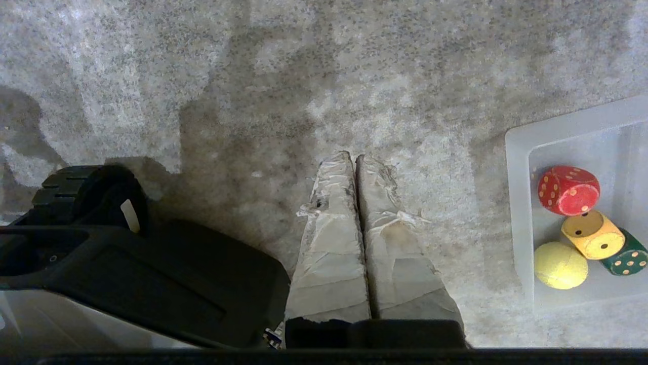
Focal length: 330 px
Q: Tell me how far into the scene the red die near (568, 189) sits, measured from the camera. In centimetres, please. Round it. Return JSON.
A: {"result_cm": 40}
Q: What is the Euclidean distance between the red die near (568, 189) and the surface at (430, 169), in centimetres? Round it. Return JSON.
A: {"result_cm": 17}
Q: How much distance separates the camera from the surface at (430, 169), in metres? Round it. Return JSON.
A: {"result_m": 0.44}
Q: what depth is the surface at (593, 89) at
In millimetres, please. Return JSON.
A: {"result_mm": 381}
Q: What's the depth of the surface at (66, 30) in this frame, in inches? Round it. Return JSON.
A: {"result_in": 15}
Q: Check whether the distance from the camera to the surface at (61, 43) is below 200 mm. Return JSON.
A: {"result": false}
